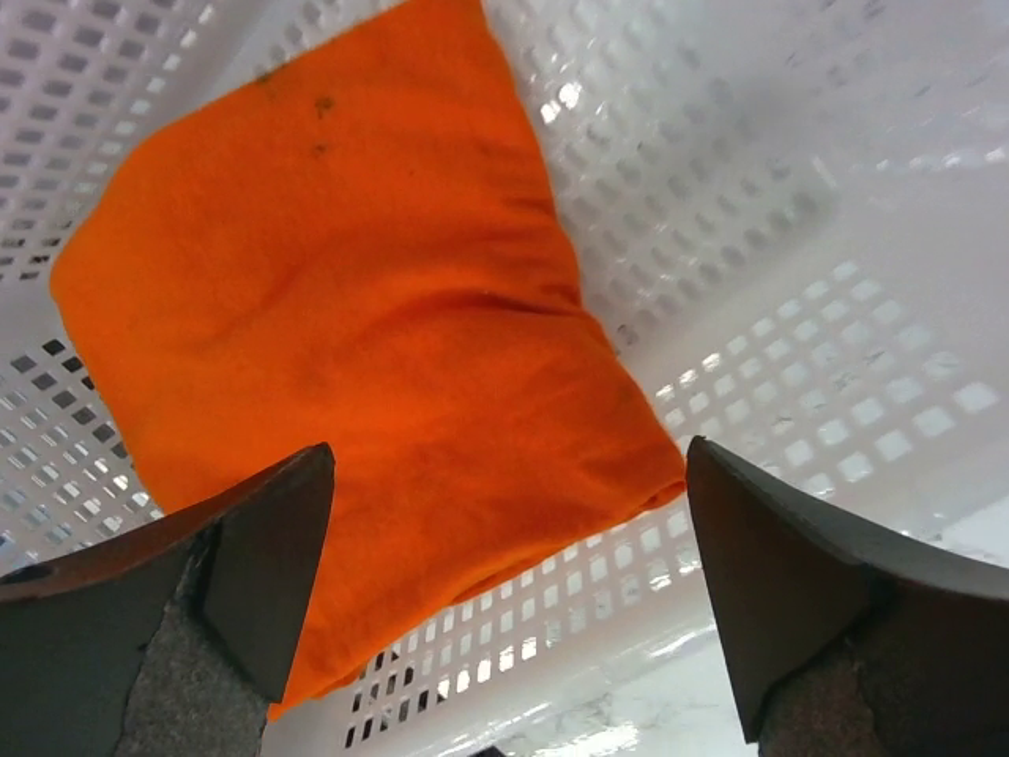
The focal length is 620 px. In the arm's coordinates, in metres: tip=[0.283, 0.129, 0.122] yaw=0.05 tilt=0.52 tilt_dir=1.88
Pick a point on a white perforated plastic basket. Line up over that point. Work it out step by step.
White perforated plastic basket: at (779, 169)
Spot straight below the gripper: (533, 372)
Error right in the picture ≈ 0.080 m
Error up in the picture ≈ 0.061 m
Picture right, in the arm's axes = (cos(yaw), sin(yaw)) = (cos(0.05), sin(0.05)) = (0.999, 0.050)
Picture up, in the arm's axes = (-sin(yaw), cos(yaw)) = (-0.050, 0.999)
Move = error right · picture right + error up · picture up = 0.080 · (0.999, 0.050) + 0.061 · (-0.050, 0.999) = (0.077, 0.065) m
New position = tip + move = (0.283, 0.129) + (0.077, 0.065) = (0.360, 0.194) m
Length of the move = √(0.077² + 0.065²) = 0.101 m
Already lined up (within 0.02 m)? 0.101 ≥ 0.02, so no
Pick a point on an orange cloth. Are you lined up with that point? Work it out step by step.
Orange cloth: at (331, 259)
Spot straight below the gripper: (533, 372)
Error right in the picture ≈ -0.070 m
Error up in the picture ≈ 0.034 m
Picture right, in the arm's axes = (cos(yaw), sin(yaw)) = (cos(0.05), sin(0.05)) = (0.999, 0.050)
Picture up, in the arm's axes = (-sin(yaw), cos(yaw)) = (-0.050, 0.999)
Move = error right · picture right + error up · picture up = -0.070 · (0.999, 0.050) + 0.034 · (-0.050, 0.999) = (-0.072, 0.030) m
New position = tip + move = (0.283, 0.129) + (-0.072, 0.030) = (0.211, 0.159) m
Length of the move = √((-0.072)² + 0.030²) = 0.078 m
Lined up (within 0.02 m)? 0.078 ≥ 0.02, so no
